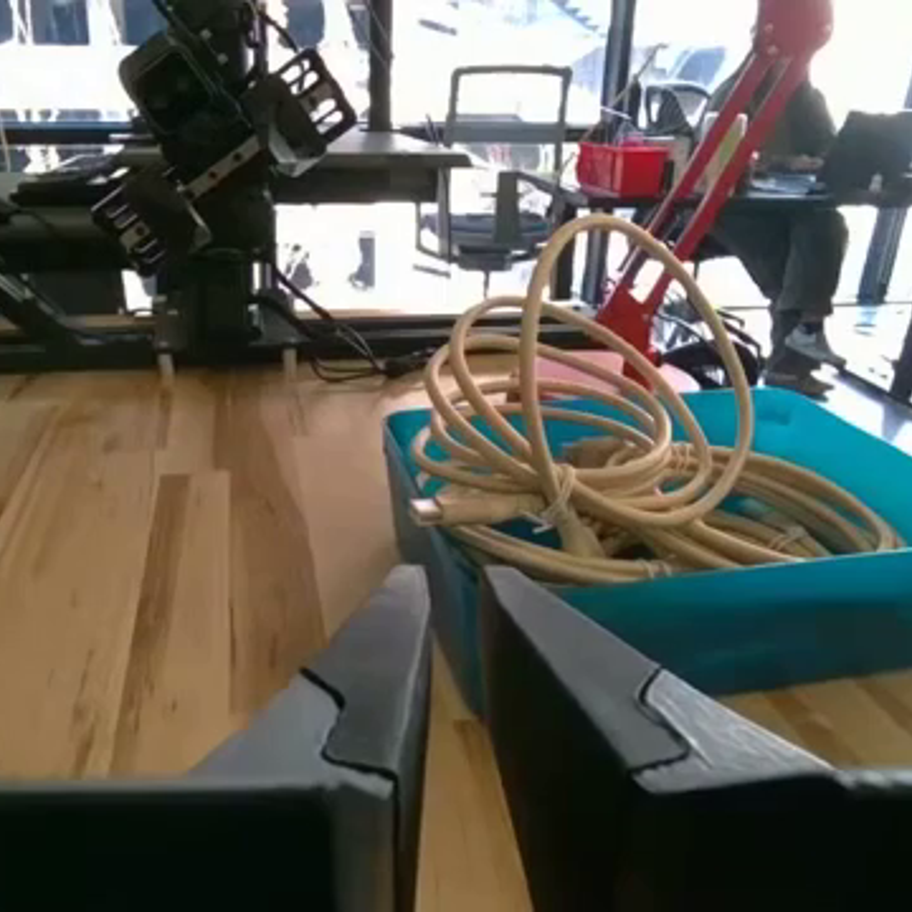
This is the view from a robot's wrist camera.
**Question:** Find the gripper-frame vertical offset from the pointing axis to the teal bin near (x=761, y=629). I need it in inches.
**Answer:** Down 5.0 in.

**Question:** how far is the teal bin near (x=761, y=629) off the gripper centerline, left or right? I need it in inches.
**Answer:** Right 5.6 in.

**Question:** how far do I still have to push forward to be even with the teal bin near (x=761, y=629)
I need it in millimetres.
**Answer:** 193 mm.

